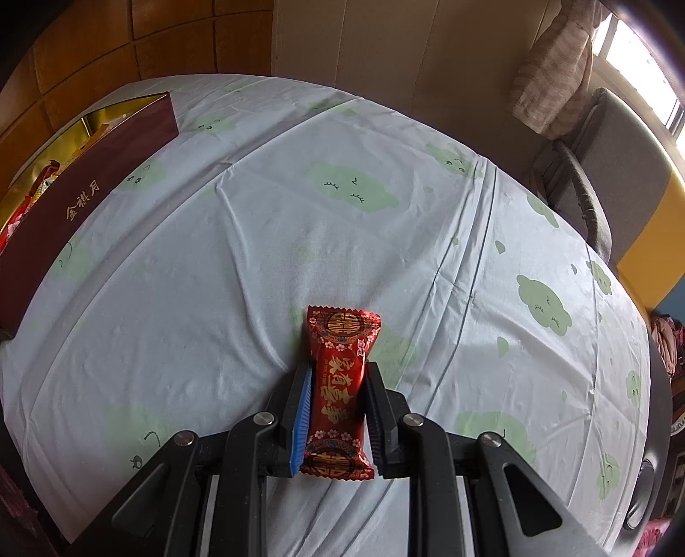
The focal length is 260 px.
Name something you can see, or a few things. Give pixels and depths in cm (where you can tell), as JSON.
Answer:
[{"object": "grey chair", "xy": [617, 171]}, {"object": "tablecloth", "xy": [299, 214], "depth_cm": 16.4}, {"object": "dark red wall", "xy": [86, 188]}]

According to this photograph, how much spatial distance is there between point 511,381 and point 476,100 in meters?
1.14

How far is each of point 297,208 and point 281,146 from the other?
0.08 m

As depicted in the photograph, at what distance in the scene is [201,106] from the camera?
0.24m

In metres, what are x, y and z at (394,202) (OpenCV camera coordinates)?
(0.043, -0.071, 0.182)

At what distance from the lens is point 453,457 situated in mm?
63

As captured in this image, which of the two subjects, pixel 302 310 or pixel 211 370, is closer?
pixel 211 370

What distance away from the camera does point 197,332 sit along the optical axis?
12.0 cm

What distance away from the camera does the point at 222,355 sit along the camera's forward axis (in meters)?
0.12

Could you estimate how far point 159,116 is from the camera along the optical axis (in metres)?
0.17

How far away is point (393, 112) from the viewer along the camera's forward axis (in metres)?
0.27

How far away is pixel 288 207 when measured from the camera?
166 millimetres

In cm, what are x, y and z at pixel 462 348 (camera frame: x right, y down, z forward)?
(7.3, 2.8, 13.9)

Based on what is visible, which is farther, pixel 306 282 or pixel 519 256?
pixel 519 256

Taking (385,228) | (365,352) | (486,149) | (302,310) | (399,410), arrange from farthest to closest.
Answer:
(486,149) → (385,228) → (302,310) → (365,352) → (399,410)

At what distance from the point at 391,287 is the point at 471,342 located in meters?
0.06

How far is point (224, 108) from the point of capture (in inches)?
9.33

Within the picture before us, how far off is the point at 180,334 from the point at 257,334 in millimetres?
43
